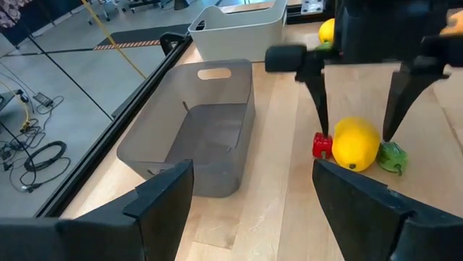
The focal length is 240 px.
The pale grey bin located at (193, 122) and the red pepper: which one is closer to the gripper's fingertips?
red pepper
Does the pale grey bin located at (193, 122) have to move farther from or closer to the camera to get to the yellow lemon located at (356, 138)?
closer
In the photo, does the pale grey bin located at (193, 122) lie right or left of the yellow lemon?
left
